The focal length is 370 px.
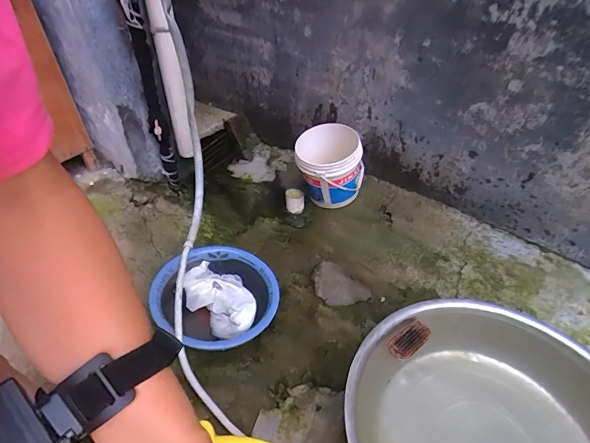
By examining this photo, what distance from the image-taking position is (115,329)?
0.240m

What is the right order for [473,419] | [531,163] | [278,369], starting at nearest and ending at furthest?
[473,419]
[278,369]
[531,163]

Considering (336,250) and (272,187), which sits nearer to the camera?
(336,250)

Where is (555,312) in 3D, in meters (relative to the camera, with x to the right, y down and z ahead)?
(0.816, 0.283, 1.167)

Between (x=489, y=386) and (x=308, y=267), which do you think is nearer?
(x=489, y=386)

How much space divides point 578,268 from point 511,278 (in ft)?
0.699

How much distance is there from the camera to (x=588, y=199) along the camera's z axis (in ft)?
3.713

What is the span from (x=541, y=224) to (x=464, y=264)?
0.917ft

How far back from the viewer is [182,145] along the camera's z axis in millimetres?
1427

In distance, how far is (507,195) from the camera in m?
1.283

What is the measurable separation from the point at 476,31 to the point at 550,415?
1.022 meters

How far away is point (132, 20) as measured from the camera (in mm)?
1065

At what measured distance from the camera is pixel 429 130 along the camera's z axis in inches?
52.11

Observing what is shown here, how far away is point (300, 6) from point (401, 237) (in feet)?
3.072

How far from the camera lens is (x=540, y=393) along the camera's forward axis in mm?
920

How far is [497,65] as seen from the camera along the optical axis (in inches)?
42.81

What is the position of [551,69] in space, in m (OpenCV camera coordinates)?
(0.691, -0.408, 1.004)

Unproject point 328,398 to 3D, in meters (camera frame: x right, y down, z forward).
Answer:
(0.088, 0.466, 0.980)

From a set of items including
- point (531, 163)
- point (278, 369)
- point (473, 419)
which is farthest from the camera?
point (531, 163)

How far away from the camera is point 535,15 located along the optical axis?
0.944 metres

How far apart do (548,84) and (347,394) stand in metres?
0.982

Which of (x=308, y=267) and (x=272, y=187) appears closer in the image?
(x=308, y=267)

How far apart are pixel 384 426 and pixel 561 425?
1.343ft
